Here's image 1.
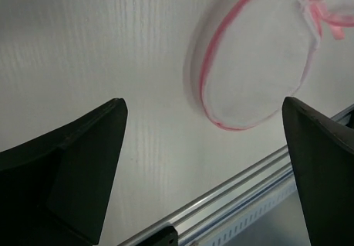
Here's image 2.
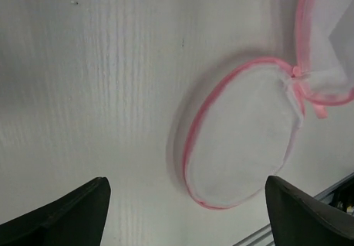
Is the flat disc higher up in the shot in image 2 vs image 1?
no
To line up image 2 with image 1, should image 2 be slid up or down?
up
